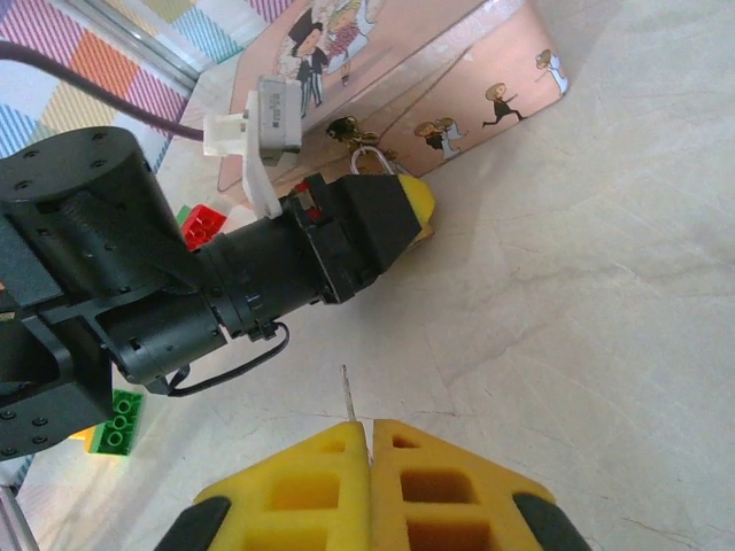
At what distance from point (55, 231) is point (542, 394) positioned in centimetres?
22.1

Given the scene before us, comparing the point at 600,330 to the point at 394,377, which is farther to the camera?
the point at 394,377

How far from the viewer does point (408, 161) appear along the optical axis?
0.312 metres

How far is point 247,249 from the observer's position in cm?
23.2

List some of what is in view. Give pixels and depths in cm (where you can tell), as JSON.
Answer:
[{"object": "small padlock", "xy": [370, 161], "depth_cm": 30.6}, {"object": "key", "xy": [347, 396]}]

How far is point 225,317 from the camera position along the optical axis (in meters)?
0.227

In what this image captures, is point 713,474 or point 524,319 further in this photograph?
point 524,319

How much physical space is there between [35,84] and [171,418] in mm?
582

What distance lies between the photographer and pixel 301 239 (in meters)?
0.239

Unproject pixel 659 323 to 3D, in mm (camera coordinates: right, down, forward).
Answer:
(132, 20, 198)

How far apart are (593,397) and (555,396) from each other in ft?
0.056

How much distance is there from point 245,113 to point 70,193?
11.5 cm

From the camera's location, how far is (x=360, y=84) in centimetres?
26.8

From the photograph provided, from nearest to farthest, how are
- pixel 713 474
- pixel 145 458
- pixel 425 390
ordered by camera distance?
pixel 713 474 → pixel 425 390 → pixel 145 458

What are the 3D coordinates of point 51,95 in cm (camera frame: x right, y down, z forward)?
(-48.1, -28.0, 69.1)

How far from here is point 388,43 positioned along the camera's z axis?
26.4 centimetres

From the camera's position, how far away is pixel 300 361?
0.342 meters

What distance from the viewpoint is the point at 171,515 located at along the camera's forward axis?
376mm
